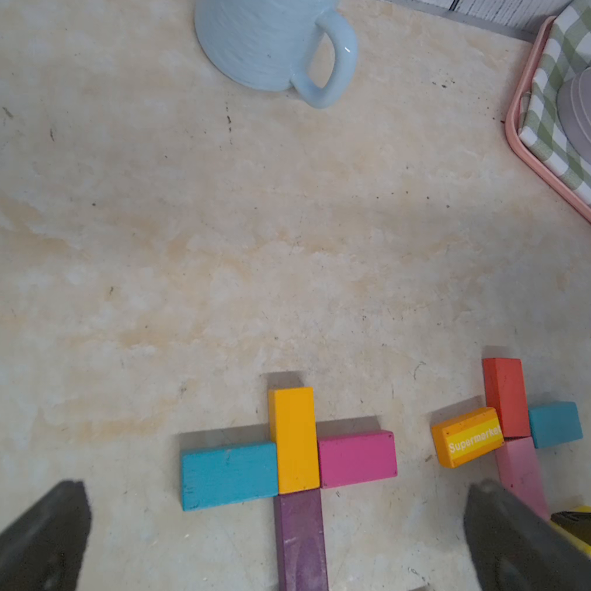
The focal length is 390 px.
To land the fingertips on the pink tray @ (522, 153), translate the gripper 0.270 meters right, 0.002 meters up and 0.350 meters forward.
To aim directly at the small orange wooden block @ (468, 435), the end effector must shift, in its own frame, down.
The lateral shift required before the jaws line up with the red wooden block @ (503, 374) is 0.201 meters right.
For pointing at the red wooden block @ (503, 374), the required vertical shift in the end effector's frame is down.
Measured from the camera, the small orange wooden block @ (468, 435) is 0.302 meters away.
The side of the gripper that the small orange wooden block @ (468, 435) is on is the right.
